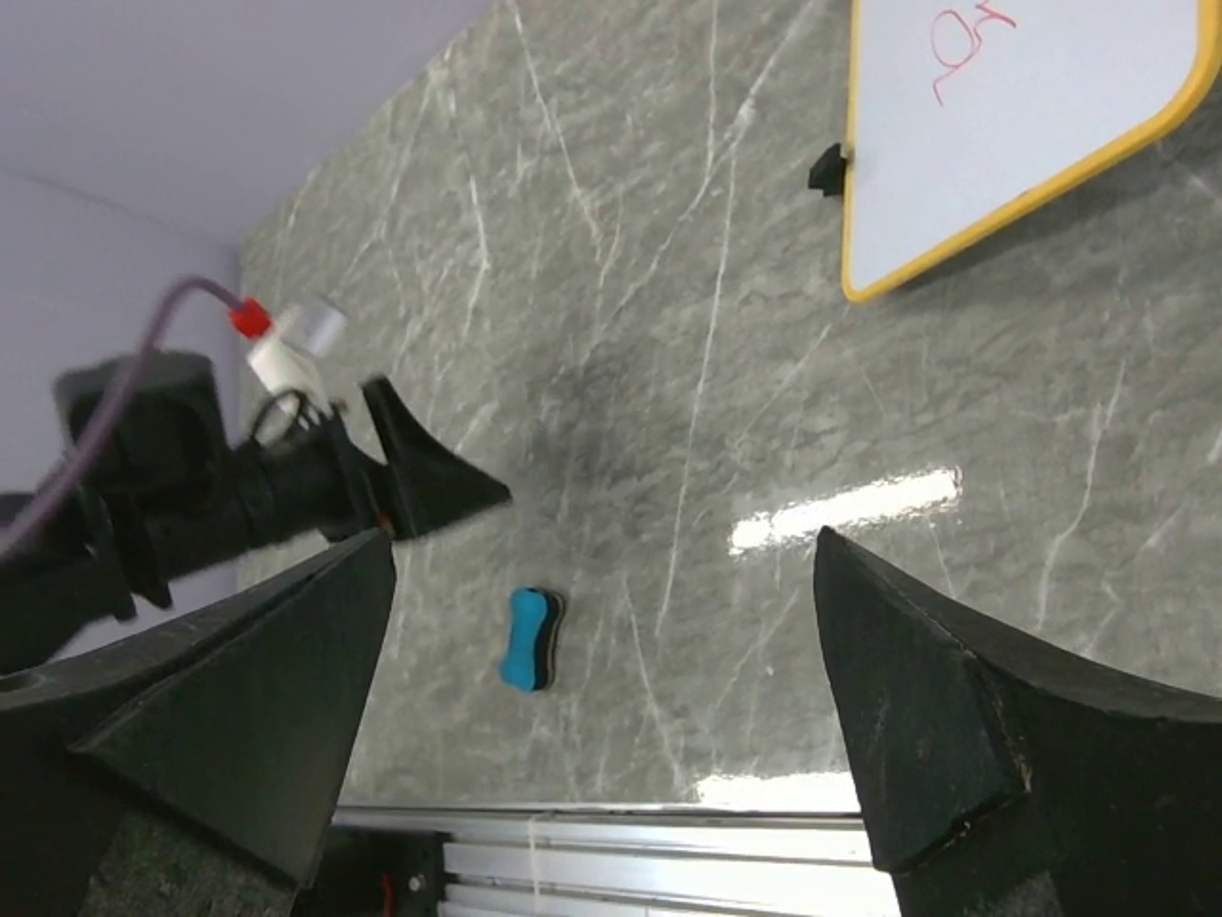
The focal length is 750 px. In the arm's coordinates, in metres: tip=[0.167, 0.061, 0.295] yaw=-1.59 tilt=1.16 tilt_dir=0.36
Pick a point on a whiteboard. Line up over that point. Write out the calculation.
Whiteboard: pixel (986, 104)
Going straight down, the gripper lands at: (999, 558)
Error right in the image ≈ 0.030 m
Error up in the image ≈ 0.186 m
Image right, in the arm's axes = (cos(yaw), sin(yaw)) = (cos(-1.59), sin(-1.59)) = (-0.019, -1.000)
Image up, in the arm's axes = (-sin(yaw), cos(yaw)) = (1.000, -0.019)
Move = error right × image right + error up × image up = 0.030 × (-0.019, -1.000) + 0.186 × (1.000, -0.019) = (0.185, -0.034) m
Target = tip + move = (0.167, 0.061) + (0.185, -0.034) = (0.352, 0.027) m
Distance to move = √(0.185² + (-0.034)²) = 0.188 m
Lined up to begin with (within 0.02 m)? 0.188 ≥ 0.02, so no
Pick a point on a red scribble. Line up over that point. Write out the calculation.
Red scribble: pixel (944, 58)
Going straight down, the gripper lands at: (999, 558)
Error right in the image ≈ 0.010 m (measured in the arm's xy plane; from this camera angle, the point appears left of the landing spot)
Error up in the image ≈ 0.226 m
Image right, in the arm's axes = (cos(yaw), sin(yaw)) = (cos(-1.59), sin(-1.59)) = (-0.019, -1.000)
Image up, in the arm's axes = (-sin(yaw), cos(yaw)) = (1.000, -0.019)
Move = error right × image right + error up × image up = 0.010 × (-0.019, -1.000) + 0.226 × (1.000, -0.019) = (0.226, -0.014) m
Target = tip + move = (0.167, 0.061) + (0.226, -0.014) = (0.393, 0.047) m
Distance to move = √(0.226² + (-0.014)²) = 0.226 m
Lined up to begin with (within 0.02 m)? 0.226 ≥ 0.02, so no
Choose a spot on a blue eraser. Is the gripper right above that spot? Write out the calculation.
Blue eraser: pixel (537, 610)
Going straight down, the gripper lands at: (999, 558)
Error right in the image ≈ -0.302 m
Error up in the image ≈ -0.036 m
Image right, in the arm's axes = (cos(yaw), sin(yaw)) = (cos(-1.59), sin(-1.59)) = (-0.019, -1.000)
Image up, in the arm's axes = (-sin(yaw), cos(yaw)) = (1.000, -0.019)
Move = error right × image right + error up × image up = -0.302 × (-0.019, -1.000) + (-0.036) × (1.000, -0.019) = (-0.030, 0.303) m
Target = tip + move = (0.167, 0.061) + (-0.030, 0.303) = (0.137, 0.364) m
Distance to move = √((-0.030)² + 0.303²) = 0.304 m
Lined up (within 0.02 m)? 0.304 ≥ 0.02, so no
